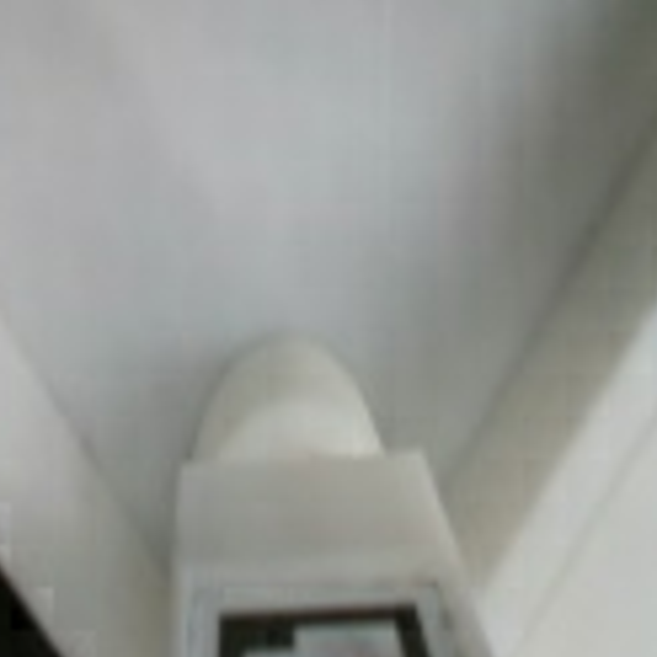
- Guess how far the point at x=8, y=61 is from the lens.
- approximately 13.2 cm
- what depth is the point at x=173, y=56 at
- approximately 13.4 cm
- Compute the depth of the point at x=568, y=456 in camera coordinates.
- approximately 12.1 cm
